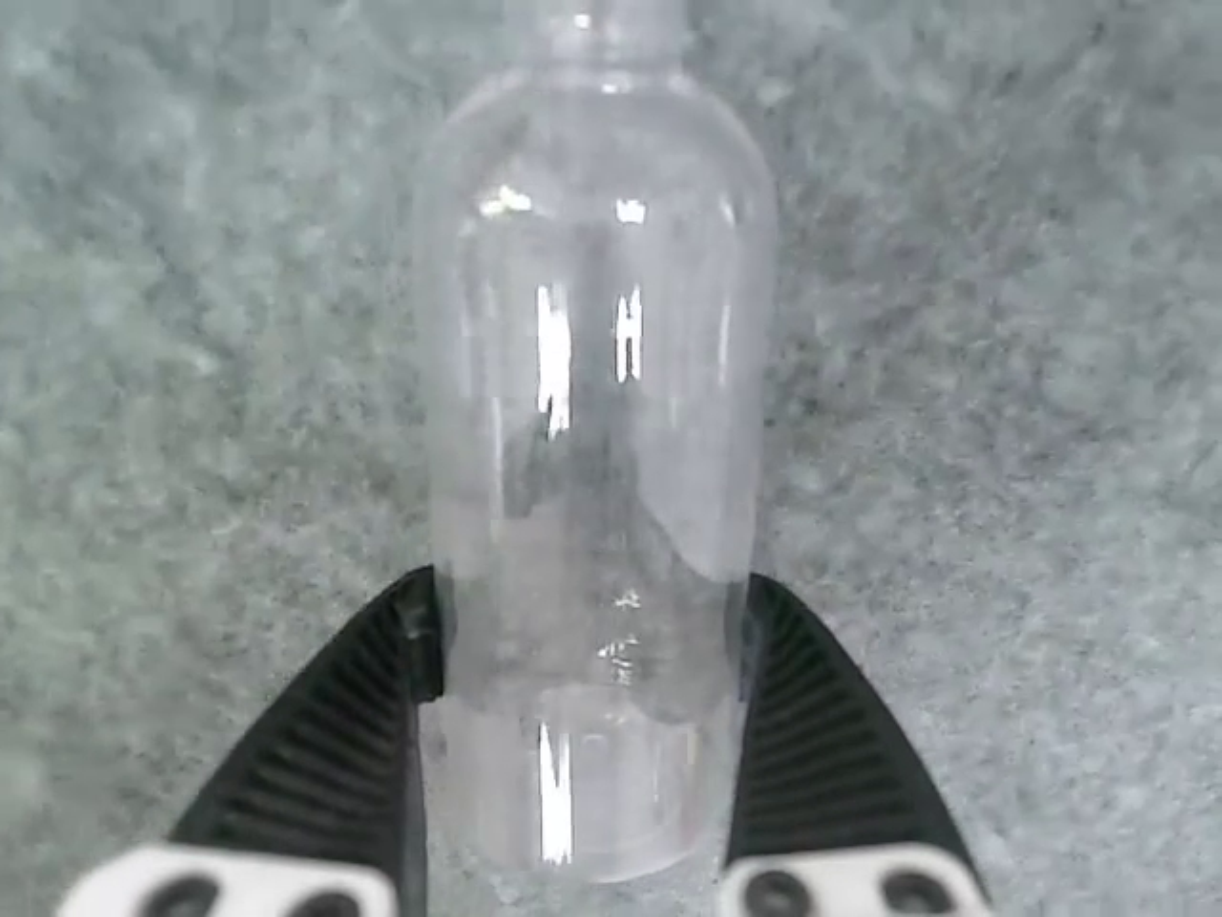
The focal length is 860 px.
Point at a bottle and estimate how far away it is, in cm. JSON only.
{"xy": [596, 199], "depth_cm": 10.4}
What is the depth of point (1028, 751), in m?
0.151
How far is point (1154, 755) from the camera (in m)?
0.152
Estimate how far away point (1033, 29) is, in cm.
11.2
